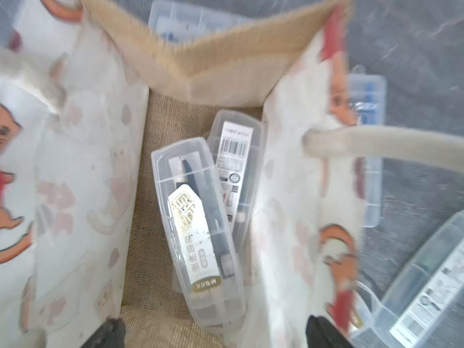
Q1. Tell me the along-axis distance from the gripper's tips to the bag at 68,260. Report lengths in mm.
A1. 62

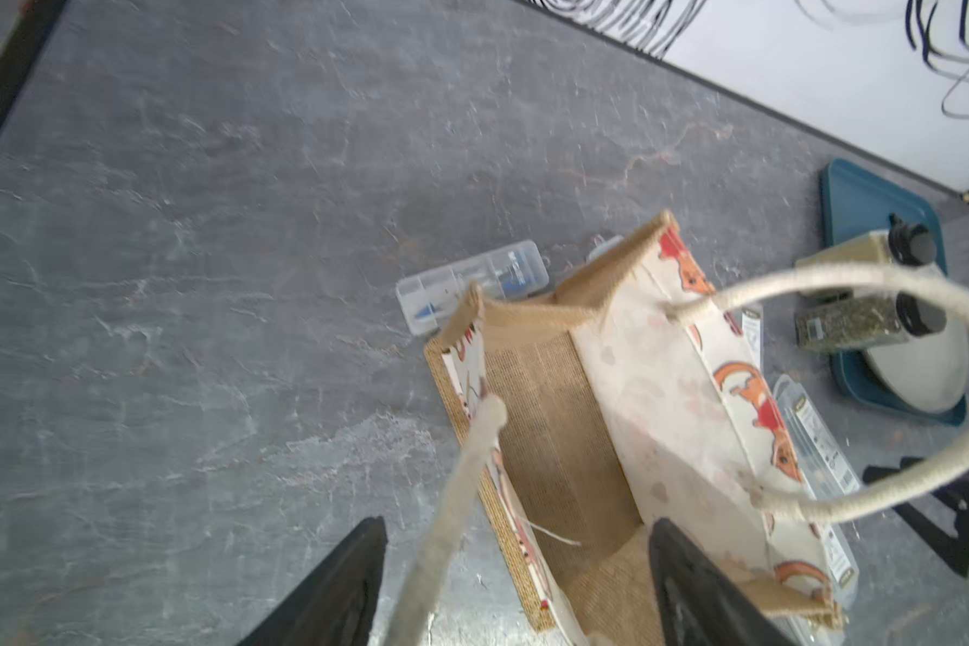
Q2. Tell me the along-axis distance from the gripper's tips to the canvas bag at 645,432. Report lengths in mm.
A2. 148

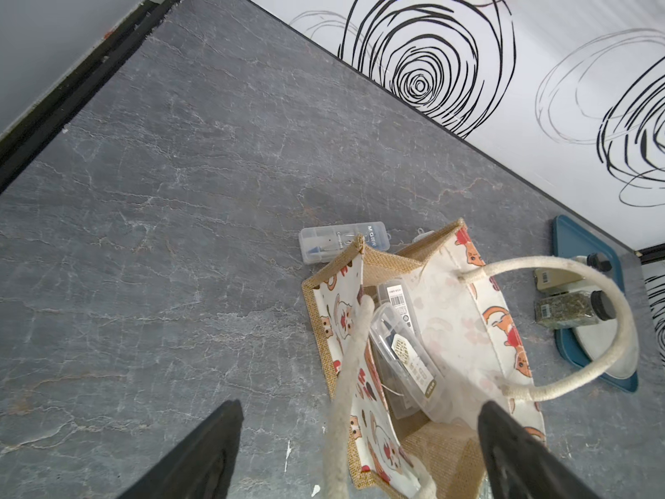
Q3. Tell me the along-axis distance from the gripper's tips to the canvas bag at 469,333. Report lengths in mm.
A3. 177

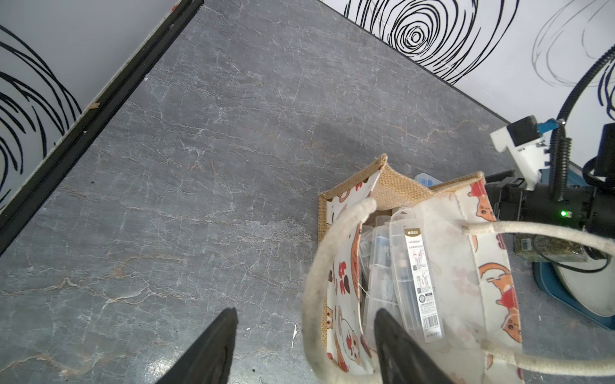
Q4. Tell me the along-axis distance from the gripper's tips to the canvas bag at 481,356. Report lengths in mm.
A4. 61

